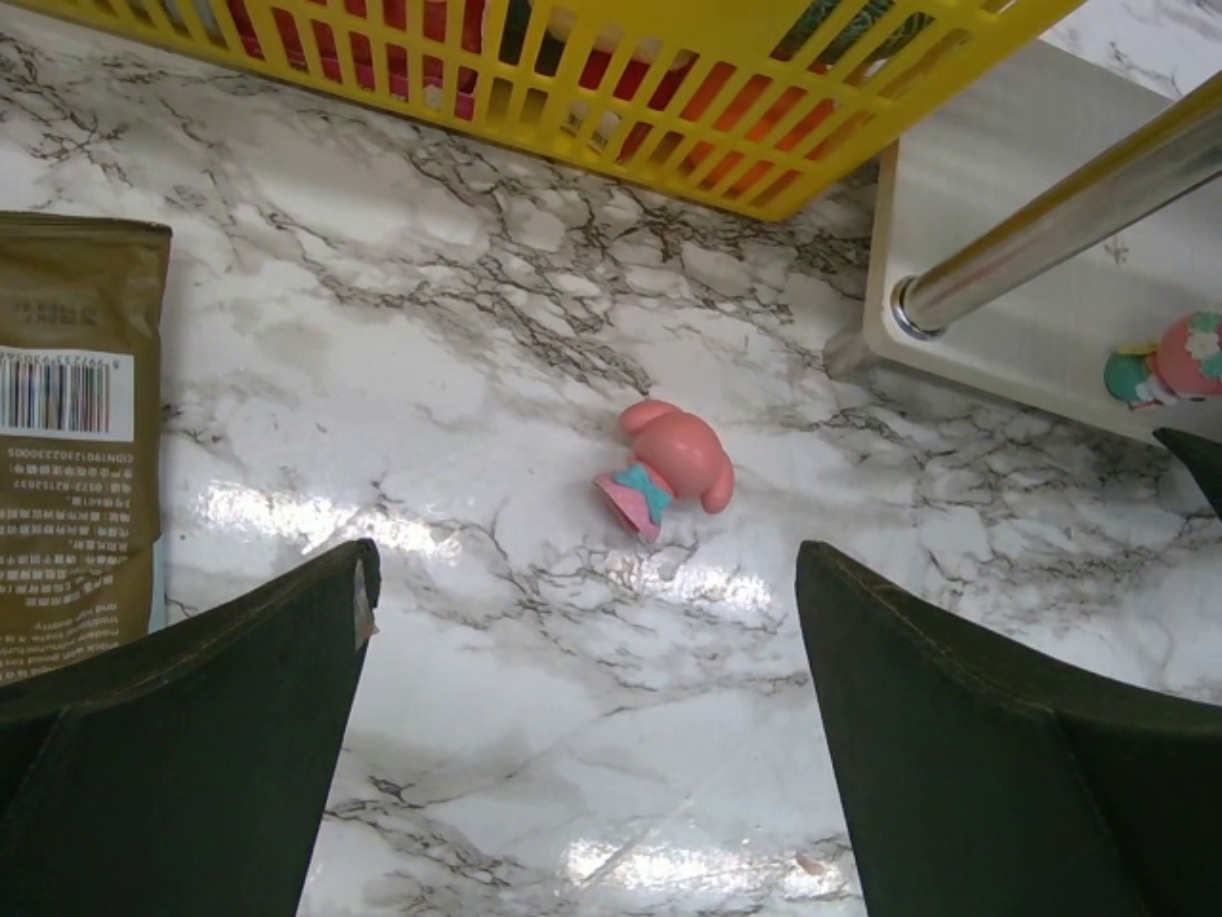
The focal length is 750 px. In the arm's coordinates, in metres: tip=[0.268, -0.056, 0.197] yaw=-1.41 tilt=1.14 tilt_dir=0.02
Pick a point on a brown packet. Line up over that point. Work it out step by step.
Brown packet: pixel (65, 478)
Going straight down, the gripper lands at: (481, 611)
Gap right in the image: about -0.153 m
Gap up in the image: about 0.044 m
Image right, in the arm's axes = (cos(yaw), sin(yaw)) = (cos(-1.41), sin(-1.41)) = (0.160, -0.987)
Image up, in the arm's axes = (-sin(yaw), cos(yaw)) = (0.987, 0.160)
Move = gap right * image right + gap up * image up = -0.153 * (0.160, -0.987) + 0.044 * (0.987, 0.160) = (0.019, 0.158) m
New position = tip + move = (0.268, -0.056) + (0.019, 0.158) = (0.287, 0.102) m
Distance to move = sqrt(0.019^2 + 0.158^2) = 0.159 m
Lined up before the move (within 0.02 m)? 0.159 >= 0.02, so no
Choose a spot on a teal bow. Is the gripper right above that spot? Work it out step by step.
Teal bow: pixel (650, 482)
Going straight down, the gripper lands at: (481, 611)
Gap right in the image: about 0.067 m
Gap up in the image: about 0.054 m
Image right, in the arm's axes = (cos(yaw), sin(yaw)) = (cos(-1.41), sin(-1.41)) = (0.160, -0.987)
Image up, in the arm's axes = (-sin(yaw), cos(yaw)) = (0.987, 0.160)
Move = gap right * image right + gap up * image up = 0.067 * (0.160, -0.987) + 0.054 * (0.987, 0.160) = (0.064, -0.057) m
New position = tip + move = (0.268, -0.056) + (0.064, -0.057) = (0.332, -0.113) m
Distance to move = sqrt(0.064^2 + (-0.057)^2) = 0.086 m
Lined up (within 0.02 m)? 0.086 >= 0.02, so no
